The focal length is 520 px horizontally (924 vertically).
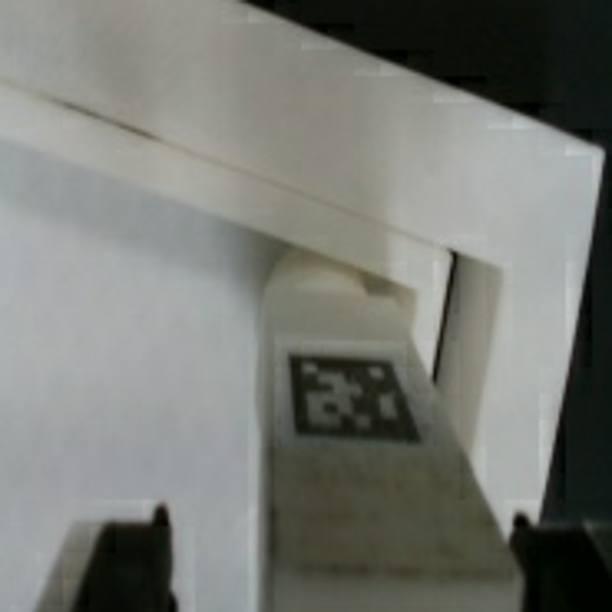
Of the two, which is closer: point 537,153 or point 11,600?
point 537,153

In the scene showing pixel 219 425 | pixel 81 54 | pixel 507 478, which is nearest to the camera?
pixel 81 54

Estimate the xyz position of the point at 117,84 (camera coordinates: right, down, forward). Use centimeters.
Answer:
(-4.1, -2.7, 11.2)

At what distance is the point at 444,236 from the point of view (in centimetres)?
12.1

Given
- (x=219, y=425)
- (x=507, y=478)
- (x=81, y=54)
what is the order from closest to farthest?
(x=81, y=54) < (x=507, y=478) < (x=219, y=425)

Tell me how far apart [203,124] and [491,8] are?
81mm

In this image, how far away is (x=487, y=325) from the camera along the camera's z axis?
12.7 centimetres

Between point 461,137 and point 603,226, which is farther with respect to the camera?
point 603,226

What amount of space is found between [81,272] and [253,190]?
58 millimetres

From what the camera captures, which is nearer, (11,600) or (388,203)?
(388,203)

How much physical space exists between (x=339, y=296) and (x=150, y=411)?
0.206 ft

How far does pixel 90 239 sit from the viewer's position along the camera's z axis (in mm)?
144

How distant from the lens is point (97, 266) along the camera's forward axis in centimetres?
14.5

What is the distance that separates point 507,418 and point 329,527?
0.270 ft

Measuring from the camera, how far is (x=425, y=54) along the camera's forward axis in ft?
0.47

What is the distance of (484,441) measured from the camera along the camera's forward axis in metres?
0.13

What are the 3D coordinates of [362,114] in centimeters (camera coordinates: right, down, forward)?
(1.3, -2.4, 11.6)

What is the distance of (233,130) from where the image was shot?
0.12 meters

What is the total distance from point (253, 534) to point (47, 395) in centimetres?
6.3

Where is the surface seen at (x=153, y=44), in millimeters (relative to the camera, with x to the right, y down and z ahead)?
(-33, -31, 111)

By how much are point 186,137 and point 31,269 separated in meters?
0.06

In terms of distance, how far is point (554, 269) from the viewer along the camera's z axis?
12.4 cm

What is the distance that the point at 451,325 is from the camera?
0.445 feet
